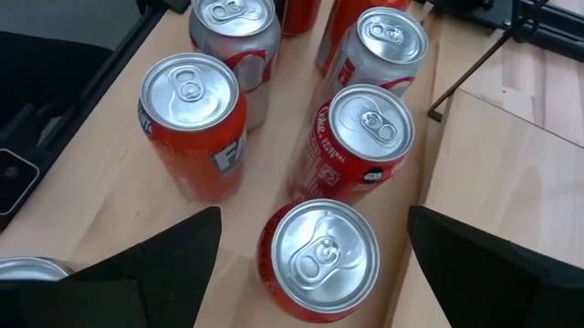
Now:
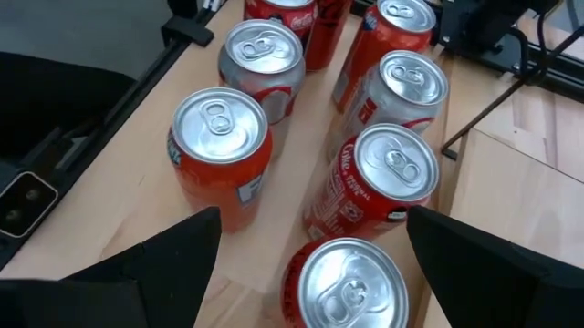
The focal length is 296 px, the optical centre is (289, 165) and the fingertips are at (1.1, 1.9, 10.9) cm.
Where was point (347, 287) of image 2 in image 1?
[320, 246]
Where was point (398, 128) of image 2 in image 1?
[374, 89]
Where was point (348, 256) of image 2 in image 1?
[321, 217]
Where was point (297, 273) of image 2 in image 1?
[271, 235]
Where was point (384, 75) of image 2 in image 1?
[362, 34]
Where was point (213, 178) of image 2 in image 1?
[187, 146]
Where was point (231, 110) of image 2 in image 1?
[201, 76]
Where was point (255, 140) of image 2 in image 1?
[227, 106]
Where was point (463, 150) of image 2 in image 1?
[447, 112]
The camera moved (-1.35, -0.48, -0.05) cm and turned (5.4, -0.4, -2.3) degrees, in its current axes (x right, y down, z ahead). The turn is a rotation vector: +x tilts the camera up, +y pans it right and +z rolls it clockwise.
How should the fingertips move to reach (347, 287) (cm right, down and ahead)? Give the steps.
Same point in image 1: (320, 246)
Lens distortion: small
With the camera's turn undone = (320, 246) rotated by (-5.4, 0.4, 2.3) degrees = (319, 278)
Shift in x = 319 - 347 = -28 px
Pixels from centre = 319 - 289 = 30 px
Depth = (focal length * move right - pixels from centre * move ahead) / shift = (296 * (-1.35) - 30 * (-0.05)) / (-28) = (-399.6 - (-1.5)) / (-28) = -398.1 / (-28) = 14.2 cm
Right of the camera = (x - centre x) * depth / focal length = (347 - 289) * 14.2 / 296 = 2.8 cm
Down from the camera = (y - centre y) * depth / focal length = (287 - 165) * 14.2 / 296 = 5.9 cm
Offset = (right, down, depth) - fingertips = (2.8, 5.9, 14.2) - (1.1, 1.9, 10.9) = (1.7, 4.0, 3.3) cm
Would the fingertips close on that exact spot? no
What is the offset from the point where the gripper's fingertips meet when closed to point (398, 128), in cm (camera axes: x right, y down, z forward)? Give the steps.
Same point in image 1: (374, 89)
Lens distortion: small
With the camera's turn undone = (374, 89) rotated by (-5.4, 0.4, 2.3) degrees = (377, 121)
Shift in x = 377 - 398 = -21 px
Pixels from centre = 377 - 289 = 88 px
Depth = (focal length * move right - pixels from centre * move ahead) / shift = (296 * (-1.35) - 88 * (-0.05)) / (-21) = (-399.6 - (-4.4)) / (-21) = -395.2 / (-21) = 18.8 cm
Right of the camera = (x - centre x) * depth / focal length = (398 - 289) * 18.8 / 296 = 6.9 cm
Down from the camera = (y - centre y) * depth / focal length = (128 - 165) * 18.8 / 296 = -2.4 cm
Offset = (right, down, depth) - fingertips = (6.9, -2.4, 18.8) - (1.1, 1.9, 10.9) = (5.8, -4.3, 7.9) cm
Would the fingertips close on that exact spot? no
